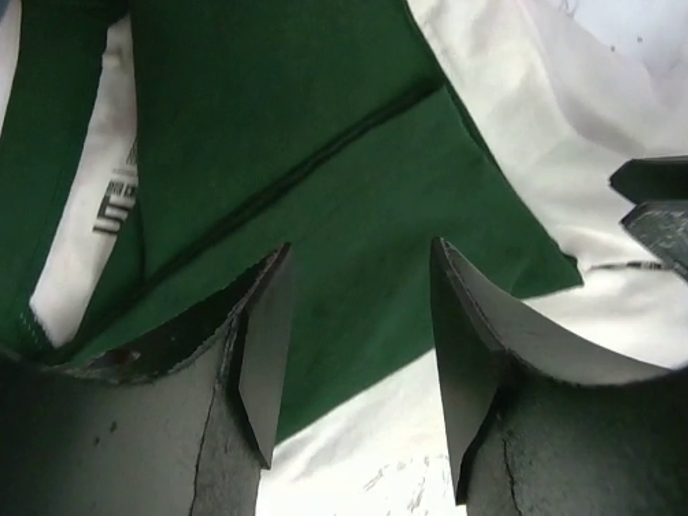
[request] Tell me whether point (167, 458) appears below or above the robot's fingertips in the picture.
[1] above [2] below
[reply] 2
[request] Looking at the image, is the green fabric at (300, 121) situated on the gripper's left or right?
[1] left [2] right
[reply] 1
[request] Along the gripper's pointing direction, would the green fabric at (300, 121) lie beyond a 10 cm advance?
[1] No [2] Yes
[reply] 1
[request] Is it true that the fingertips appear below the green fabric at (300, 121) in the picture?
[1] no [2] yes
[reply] 2
